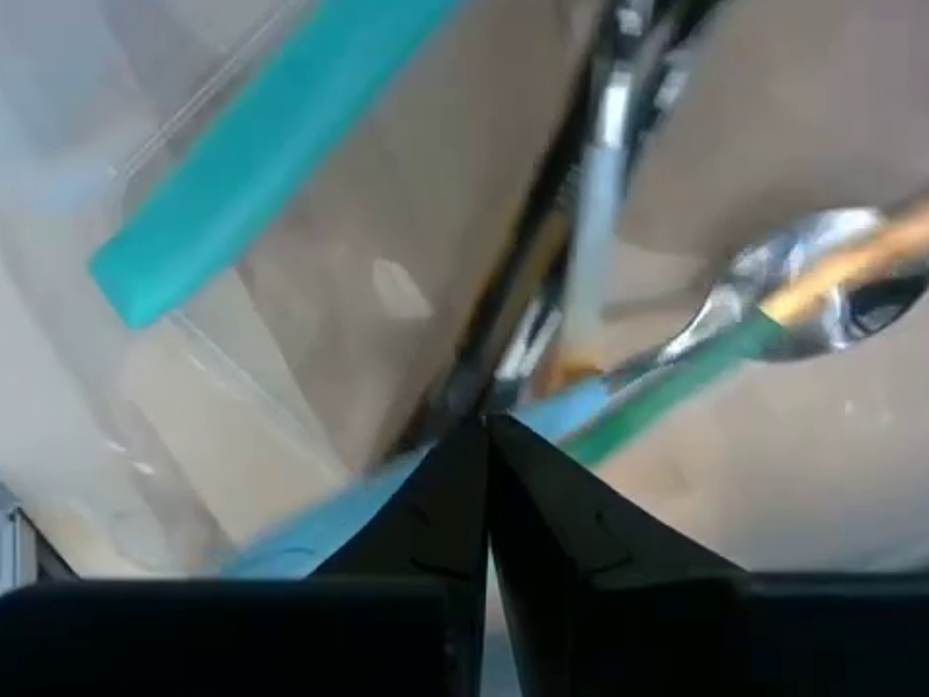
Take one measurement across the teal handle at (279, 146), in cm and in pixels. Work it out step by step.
True size: about 2.0 cm
Edges: (233, 105), (311, 175)
Apparent size = sqrt((311 - 233)^2 + (175 - 105)^2) = 105 px
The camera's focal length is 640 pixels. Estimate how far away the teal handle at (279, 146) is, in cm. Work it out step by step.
Distance = focal length * true size / apparent size = 640 * 2.0 / 105 = 12.2 cm
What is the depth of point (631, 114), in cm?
12.2
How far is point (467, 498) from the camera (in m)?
0.076
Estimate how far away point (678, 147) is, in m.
0.125
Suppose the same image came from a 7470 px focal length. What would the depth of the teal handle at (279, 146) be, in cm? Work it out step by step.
Distance = focal length * true size / apparent size = 7470 * 2.0 / 105 = 142.3 cm
